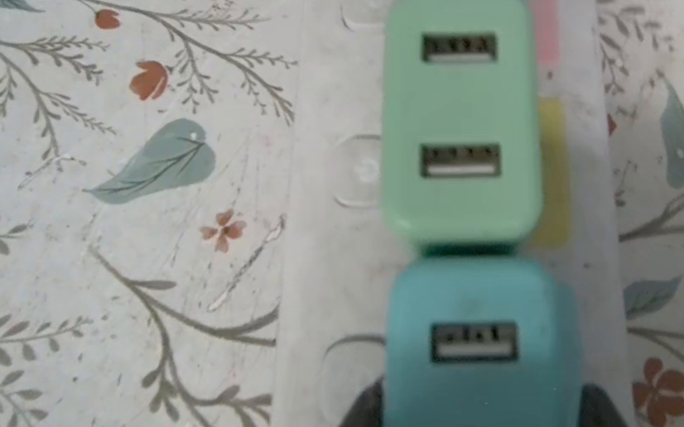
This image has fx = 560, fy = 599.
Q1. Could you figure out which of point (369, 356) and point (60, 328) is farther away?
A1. Probably point (60, 328).

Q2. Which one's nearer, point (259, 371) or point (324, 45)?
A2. That would be point (324, 45).

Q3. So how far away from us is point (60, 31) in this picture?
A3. The camera is 7.5 inches from point (60, 31).

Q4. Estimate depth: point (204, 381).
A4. 6.6 inches or so.

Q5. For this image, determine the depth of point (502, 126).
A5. Depth: 3.3 inches.

